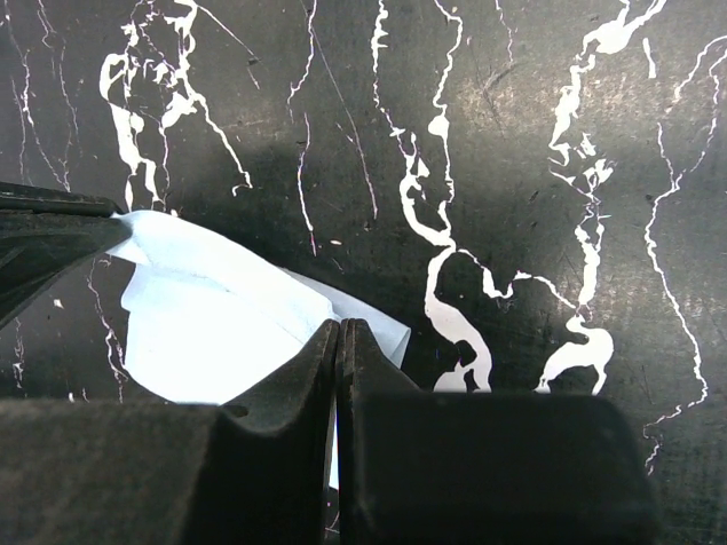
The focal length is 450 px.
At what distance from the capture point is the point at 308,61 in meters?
0.167

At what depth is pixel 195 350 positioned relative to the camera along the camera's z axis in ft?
0.682

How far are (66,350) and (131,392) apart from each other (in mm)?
48

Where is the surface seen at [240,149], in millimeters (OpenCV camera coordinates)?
(-50, -50, 184)

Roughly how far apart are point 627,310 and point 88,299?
9.65 inches

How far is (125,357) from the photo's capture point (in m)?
0.231

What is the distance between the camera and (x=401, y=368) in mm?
178

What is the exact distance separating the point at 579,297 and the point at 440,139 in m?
0.071

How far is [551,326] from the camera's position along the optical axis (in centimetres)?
15.5

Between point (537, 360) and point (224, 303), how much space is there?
0.132m

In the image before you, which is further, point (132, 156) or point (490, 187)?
point (132, 156)

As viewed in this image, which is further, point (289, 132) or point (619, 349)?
point (289, 132)

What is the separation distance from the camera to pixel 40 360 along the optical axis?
0.256 m

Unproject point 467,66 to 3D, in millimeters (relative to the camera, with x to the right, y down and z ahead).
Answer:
(34, -68, 148)

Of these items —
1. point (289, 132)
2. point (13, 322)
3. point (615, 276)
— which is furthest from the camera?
point (13, 322)

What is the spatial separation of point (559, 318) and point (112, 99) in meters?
0.208

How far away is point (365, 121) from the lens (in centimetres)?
16.4

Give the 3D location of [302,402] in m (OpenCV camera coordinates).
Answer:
(-0.011, 0.023, 0.078)

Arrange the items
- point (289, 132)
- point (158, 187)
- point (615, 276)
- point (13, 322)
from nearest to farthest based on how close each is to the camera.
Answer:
point (615, 276) → point (289, 132) → point (158, 187) → point (13, 322)

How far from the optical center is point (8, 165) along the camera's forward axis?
234mm

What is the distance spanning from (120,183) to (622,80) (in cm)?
20.6

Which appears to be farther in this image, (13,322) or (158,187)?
(13,322)

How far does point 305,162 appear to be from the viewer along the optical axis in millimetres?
175
